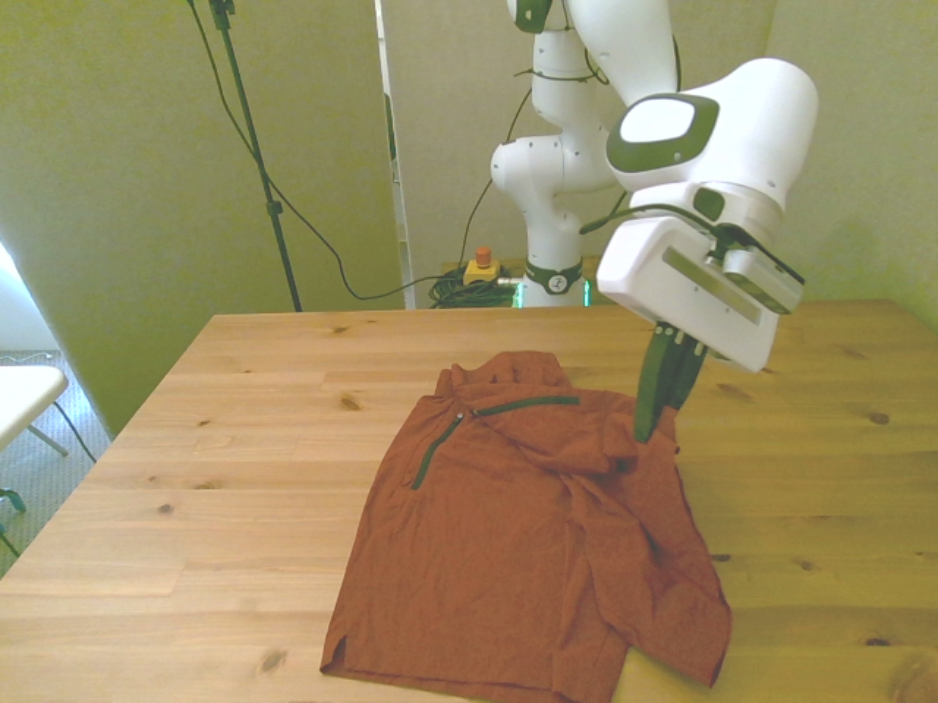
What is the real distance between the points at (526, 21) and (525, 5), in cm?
2.6
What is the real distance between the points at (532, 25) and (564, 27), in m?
0.046
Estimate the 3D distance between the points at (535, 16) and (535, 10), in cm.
1.0
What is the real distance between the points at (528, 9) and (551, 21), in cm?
3.8
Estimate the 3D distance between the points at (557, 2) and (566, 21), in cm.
3.4
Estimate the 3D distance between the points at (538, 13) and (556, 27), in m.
0.041
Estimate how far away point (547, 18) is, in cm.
79.5
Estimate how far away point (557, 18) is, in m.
0.795
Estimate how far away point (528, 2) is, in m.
0.773
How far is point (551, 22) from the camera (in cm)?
80.4
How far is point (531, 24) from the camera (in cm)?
80.6
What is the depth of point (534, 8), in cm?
77.8
